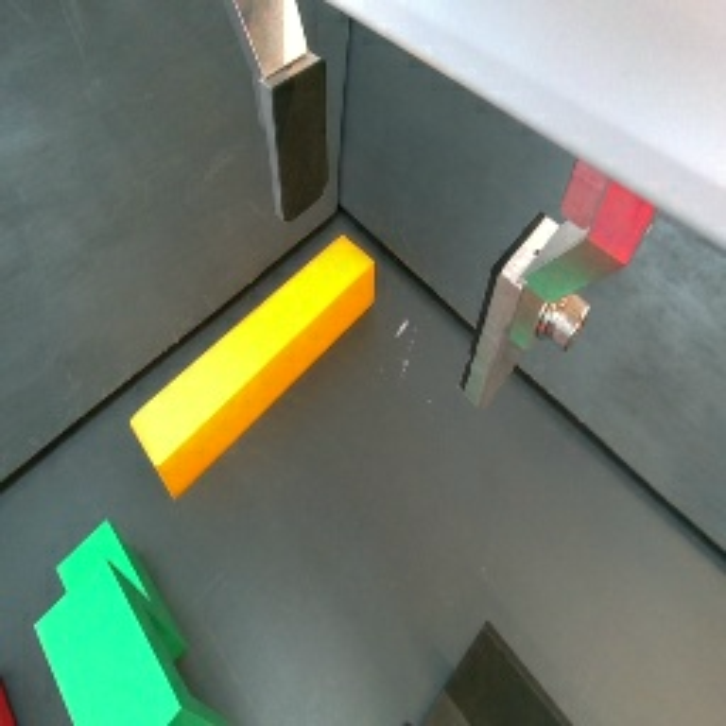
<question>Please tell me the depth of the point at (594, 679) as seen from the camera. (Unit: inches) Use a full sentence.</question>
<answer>In this image, the depth of the point at (594, 679) is roughly 10 inches.</answer>
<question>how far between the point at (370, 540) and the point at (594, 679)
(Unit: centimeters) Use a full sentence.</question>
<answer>The point at (370, 540) and the point at (594, 679) sit about 14 centimeters from each other.</answer>
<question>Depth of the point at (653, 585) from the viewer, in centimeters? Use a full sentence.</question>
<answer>The point at (653, 585) has a depth from the camera of 28 centimeters.</answer>
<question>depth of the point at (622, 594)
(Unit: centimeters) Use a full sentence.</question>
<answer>From where the picture was taken, the point at (622, 594) is about 28 centimeters away.</answer>
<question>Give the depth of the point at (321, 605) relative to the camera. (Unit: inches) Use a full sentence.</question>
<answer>The z-distance from the camera to the point at (321, 605) is 11 inches.</answer>
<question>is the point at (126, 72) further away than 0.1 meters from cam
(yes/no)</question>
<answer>yes</answer>
